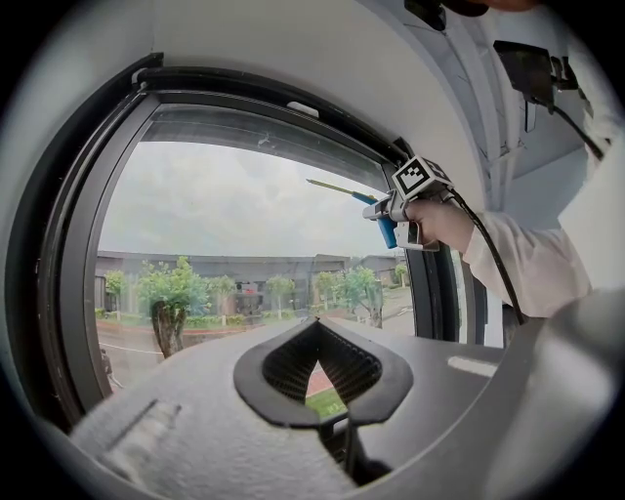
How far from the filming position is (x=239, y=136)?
28.4cm

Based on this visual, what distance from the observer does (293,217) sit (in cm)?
31.4

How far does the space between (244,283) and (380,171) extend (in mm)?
593

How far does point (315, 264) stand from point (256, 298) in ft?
0.461

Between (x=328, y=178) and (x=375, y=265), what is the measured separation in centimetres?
27.7

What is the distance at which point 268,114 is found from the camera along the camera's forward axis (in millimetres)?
310

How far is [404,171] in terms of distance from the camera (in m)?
0.227

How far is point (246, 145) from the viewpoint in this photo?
11.42 inches

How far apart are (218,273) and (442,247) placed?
1.931 feet

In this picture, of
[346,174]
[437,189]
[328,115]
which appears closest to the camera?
[437,189]

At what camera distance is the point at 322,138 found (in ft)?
1.308

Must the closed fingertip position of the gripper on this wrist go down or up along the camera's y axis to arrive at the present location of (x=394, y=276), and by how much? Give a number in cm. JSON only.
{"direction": "down", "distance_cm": 4.2}

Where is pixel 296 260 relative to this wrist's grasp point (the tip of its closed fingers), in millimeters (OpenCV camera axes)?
(-45, -26, 190)

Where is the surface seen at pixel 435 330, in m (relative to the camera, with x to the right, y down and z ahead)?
(0.366, 0.255, 0.339)

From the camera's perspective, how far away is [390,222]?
0.300m

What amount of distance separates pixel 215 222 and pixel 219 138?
211mm

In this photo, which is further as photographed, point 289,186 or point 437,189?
point 289,186

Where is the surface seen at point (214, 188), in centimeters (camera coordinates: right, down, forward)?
(-19.6, -11.3, 24.6)

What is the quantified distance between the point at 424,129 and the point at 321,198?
568mm

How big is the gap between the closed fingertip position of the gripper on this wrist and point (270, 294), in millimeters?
184

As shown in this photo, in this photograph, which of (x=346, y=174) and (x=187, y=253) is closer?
(x=187, y=253)

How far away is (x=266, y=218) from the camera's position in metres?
0.286

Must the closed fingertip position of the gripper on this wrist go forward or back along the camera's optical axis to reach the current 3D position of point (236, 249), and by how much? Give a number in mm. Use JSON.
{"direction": "forward", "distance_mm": 141}

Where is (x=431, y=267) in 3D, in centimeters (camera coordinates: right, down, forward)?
(35.3, 6.2, 37.8)

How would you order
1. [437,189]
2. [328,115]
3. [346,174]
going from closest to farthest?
[437,189] < [328,115] < [346,174]

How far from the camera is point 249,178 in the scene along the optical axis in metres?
0.284
